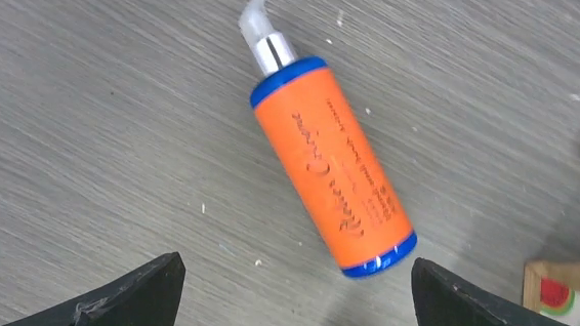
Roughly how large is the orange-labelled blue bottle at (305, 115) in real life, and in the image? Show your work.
Actual size ≈ 19.7 cm
Edges: (246, 7), (388, 267)
Size in pixels = √((388 - 246)² + (267 - 7)²) = 296 px
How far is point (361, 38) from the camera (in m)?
0.282
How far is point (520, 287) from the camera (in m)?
0.301
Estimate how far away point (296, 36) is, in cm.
28.2
